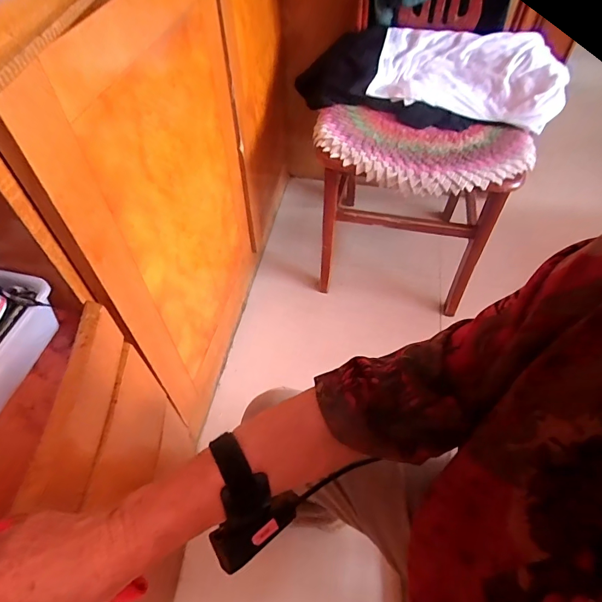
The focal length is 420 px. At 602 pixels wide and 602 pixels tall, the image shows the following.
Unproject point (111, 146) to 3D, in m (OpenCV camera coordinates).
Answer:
(-0.200, -0.163, 0.439)

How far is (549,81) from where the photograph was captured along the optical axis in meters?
0.728

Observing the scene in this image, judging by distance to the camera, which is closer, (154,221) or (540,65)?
(154,221)

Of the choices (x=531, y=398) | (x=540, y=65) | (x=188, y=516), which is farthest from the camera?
(x=540, y=65)

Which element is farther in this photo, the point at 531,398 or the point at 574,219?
the point at 574,219

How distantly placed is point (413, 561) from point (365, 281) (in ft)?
2.565

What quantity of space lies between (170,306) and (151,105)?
27.5 cm

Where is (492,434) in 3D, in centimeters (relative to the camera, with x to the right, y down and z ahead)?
(10.9, 7.6, 23.7)

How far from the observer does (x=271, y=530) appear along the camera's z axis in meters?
0.344

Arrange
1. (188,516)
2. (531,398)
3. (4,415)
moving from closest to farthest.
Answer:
(531,398)
(188,516)
(4,415)

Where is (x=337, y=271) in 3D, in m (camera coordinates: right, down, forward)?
(0.094, -0.075, 1.068)

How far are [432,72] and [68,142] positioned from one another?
0.681m

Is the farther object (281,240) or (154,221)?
(281,240)

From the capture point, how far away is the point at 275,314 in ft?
3.417

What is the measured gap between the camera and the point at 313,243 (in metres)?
1.150

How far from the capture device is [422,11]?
77.8cm

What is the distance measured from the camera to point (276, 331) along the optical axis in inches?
40.73

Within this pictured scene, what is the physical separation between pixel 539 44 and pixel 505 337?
76.5 cm

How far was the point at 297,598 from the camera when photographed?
2.446 feet

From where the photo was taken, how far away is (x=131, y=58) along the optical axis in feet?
1.470

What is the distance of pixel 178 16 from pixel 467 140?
508 mm

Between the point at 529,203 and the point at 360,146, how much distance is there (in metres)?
0.747

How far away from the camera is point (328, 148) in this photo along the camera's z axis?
75.2cm
